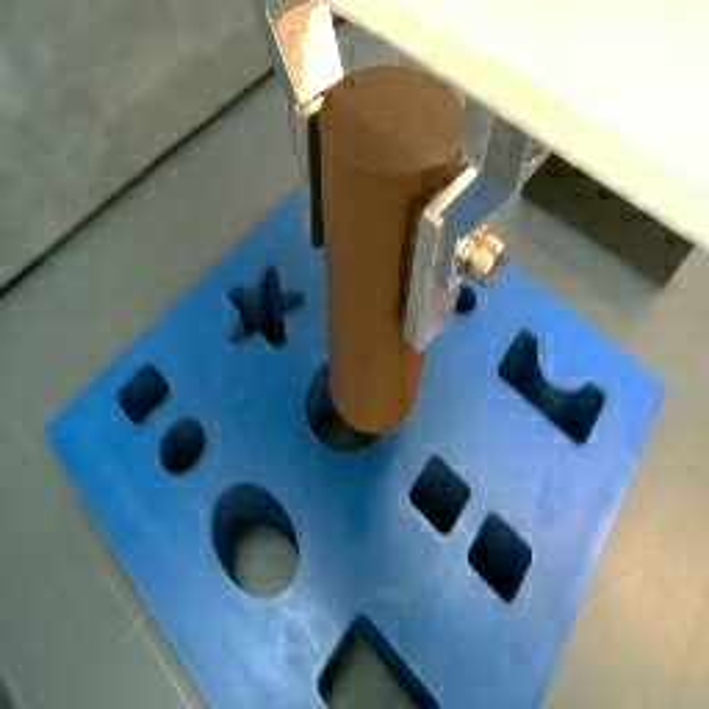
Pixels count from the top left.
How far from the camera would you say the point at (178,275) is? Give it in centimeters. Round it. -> 32 cm
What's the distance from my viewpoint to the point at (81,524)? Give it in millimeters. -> 243 mm
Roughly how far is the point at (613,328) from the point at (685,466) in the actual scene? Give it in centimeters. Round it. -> 8 cm
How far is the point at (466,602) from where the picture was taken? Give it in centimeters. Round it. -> 18 cm
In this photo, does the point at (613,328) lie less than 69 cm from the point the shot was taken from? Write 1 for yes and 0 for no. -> 1
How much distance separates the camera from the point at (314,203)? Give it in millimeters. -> 155 mm
